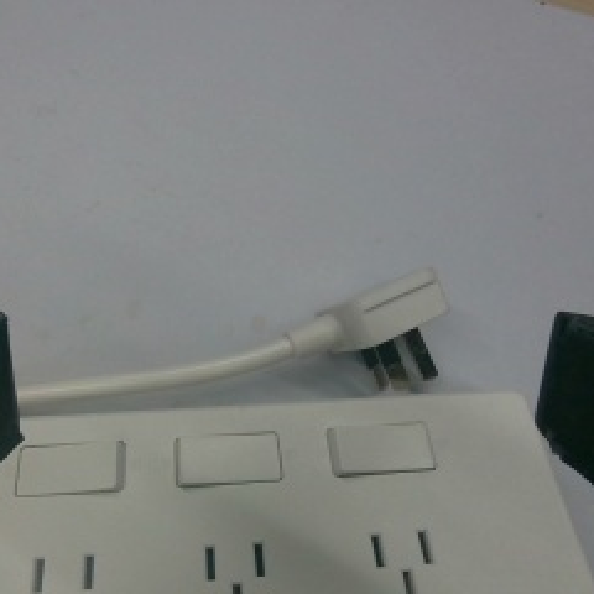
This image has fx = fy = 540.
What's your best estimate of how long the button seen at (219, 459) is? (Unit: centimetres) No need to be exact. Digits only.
3

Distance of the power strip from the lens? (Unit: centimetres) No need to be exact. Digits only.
15

